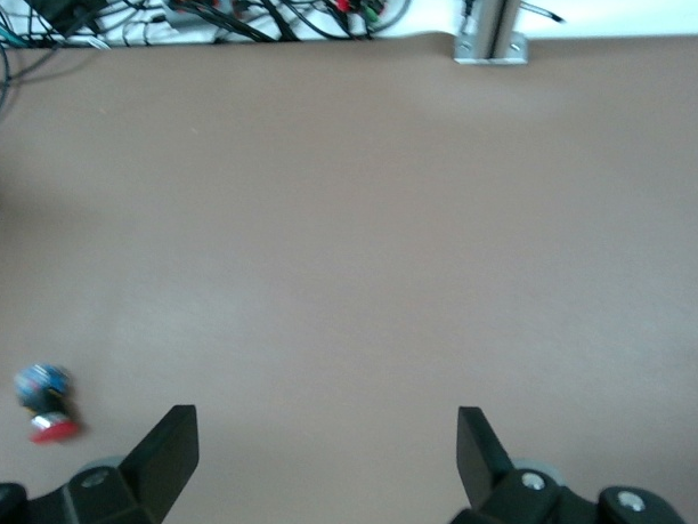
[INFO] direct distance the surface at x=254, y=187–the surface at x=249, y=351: 7.4 inches
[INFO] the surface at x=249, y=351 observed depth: 18.6 inches
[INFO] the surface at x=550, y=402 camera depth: 16.5 inches
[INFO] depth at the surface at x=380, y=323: 18.1 inches
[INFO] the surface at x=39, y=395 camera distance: 18.4 inches
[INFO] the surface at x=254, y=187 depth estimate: 20.5 inches
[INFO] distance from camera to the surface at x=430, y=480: 16.4 inches
